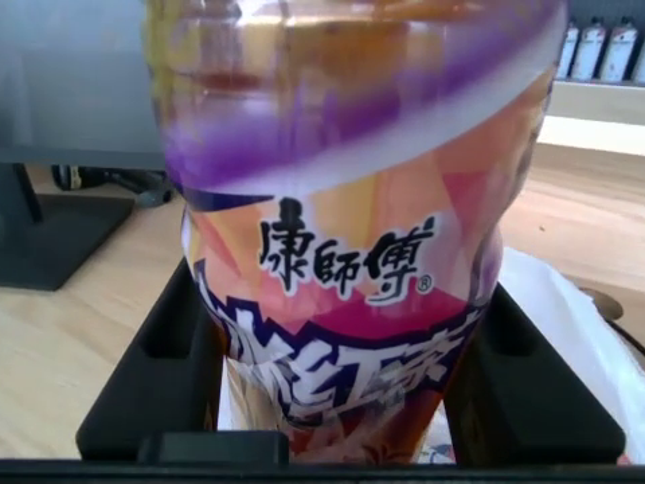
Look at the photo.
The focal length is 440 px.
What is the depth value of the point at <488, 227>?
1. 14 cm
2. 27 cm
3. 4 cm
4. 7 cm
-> 4
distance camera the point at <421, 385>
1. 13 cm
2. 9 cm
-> 2
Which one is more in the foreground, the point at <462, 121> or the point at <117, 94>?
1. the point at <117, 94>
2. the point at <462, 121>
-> 2
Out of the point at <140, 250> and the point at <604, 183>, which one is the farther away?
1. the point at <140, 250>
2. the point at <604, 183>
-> 1
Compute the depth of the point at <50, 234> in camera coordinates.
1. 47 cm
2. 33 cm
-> 1
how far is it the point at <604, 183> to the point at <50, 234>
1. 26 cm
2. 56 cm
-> 2
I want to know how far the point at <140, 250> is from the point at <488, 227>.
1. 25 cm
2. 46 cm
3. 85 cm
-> 2
